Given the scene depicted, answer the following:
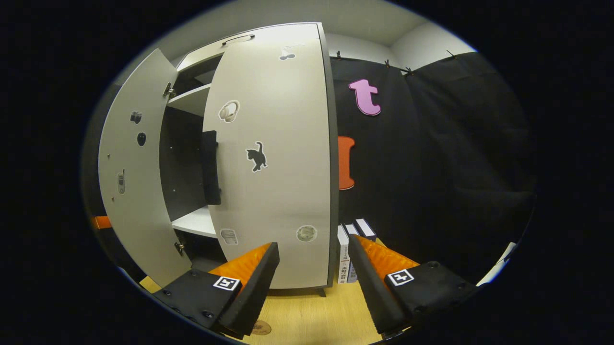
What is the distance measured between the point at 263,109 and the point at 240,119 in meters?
0.048

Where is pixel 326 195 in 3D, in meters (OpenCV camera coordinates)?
(0.037, 0.042, 0.286)

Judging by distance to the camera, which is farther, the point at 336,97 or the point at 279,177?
the point at 336,97

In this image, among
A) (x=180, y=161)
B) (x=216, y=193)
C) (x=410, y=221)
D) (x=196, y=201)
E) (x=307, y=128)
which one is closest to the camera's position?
(x=216, y=193)

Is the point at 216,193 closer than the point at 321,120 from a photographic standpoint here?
Yes

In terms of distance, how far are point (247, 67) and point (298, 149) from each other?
9.93 inches

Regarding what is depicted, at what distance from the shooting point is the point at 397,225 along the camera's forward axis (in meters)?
0.765

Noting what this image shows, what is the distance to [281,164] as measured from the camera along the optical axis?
0.269 meters

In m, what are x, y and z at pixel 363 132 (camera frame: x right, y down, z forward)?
(0.284, -0.251, 0.704)

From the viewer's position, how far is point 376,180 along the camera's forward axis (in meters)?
0.733

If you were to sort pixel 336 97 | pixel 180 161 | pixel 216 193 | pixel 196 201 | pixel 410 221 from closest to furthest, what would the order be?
pixel 216 193
pixel 180 161
pixel 196 201
pixel 336 97
pixel 410 221

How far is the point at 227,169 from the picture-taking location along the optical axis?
260 mm

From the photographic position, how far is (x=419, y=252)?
68.1 cm

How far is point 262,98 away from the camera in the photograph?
9.79 inches

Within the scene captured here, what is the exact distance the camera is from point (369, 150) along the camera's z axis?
714mm

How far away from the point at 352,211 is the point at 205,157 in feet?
2.319

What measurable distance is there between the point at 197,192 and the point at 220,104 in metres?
0.403

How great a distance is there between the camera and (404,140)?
715 millimetres

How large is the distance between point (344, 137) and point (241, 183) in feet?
1.885

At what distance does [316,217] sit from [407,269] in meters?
0.233

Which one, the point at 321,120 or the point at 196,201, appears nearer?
the point at 321,120

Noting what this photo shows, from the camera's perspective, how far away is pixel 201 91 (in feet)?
0.906

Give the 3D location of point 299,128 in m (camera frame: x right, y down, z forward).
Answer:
(-0.016, -0.098, 0.264)
